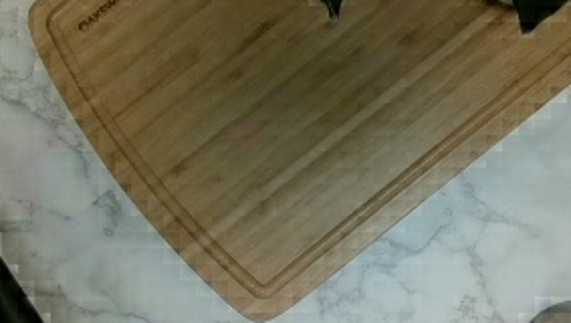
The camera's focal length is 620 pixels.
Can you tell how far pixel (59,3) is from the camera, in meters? 0.478m
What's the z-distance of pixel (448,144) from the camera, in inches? 17.2in
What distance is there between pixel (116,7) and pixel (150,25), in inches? 1.2in
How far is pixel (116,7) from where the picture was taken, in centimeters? 46.9cm
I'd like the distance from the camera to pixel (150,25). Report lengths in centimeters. 46.4cm
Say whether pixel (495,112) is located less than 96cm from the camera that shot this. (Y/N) Y
